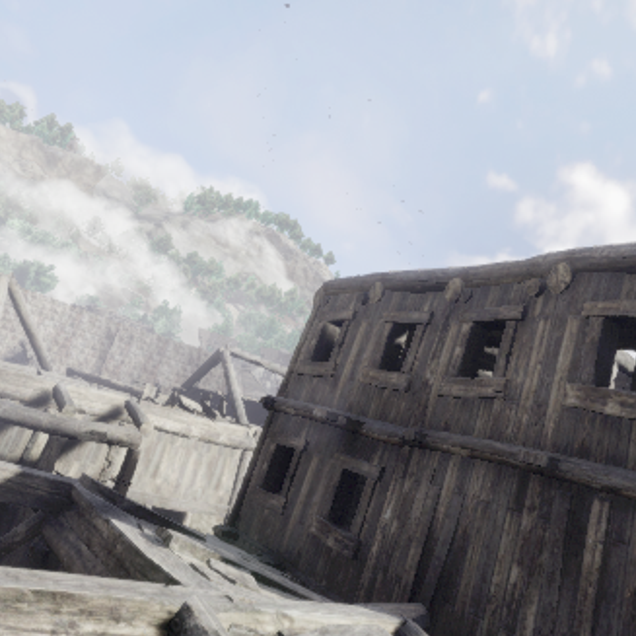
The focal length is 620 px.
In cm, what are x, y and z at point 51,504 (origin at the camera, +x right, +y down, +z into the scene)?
(-347, 247, 869)

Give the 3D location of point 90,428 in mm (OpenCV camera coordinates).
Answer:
(-6600, 3285, 19233)

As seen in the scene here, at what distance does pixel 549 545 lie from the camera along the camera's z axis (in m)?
7.03

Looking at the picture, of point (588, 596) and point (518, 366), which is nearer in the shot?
point (588, 596)

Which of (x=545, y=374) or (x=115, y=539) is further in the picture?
(x=545, y=374)

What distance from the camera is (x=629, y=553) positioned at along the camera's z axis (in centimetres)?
632

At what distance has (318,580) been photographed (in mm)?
10299

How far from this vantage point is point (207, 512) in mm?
23300

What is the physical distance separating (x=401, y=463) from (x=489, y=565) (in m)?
2.30

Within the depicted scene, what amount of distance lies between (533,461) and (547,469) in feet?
0.80

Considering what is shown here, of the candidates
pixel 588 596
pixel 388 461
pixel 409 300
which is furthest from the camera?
pixel 409 300

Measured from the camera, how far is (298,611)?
5.33 metres

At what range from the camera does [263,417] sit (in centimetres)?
3314

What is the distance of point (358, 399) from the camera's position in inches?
449

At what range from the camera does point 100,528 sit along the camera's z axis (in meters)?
7.27

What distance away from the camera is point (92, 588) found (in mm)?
4615

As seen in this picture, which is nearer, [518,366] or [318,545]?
[518,366]

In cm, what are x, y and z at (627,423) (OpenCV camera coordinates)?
(359, 122, 689)

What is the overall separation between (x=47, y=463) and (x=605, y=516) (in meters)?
16.2

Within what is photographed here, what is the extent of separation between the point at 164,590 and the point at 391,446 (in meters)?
5.66

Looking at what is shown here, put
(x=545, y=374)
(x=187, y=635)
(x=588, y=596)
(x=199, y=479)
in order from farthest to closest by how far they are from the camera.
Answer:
(x=199, y=479)
(x=545, y=374)
(x=588, y=596)
(x=187, y=635)

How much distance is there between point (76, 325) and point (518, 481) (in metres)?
32.4

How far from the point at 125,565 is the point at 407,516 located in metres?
4.30
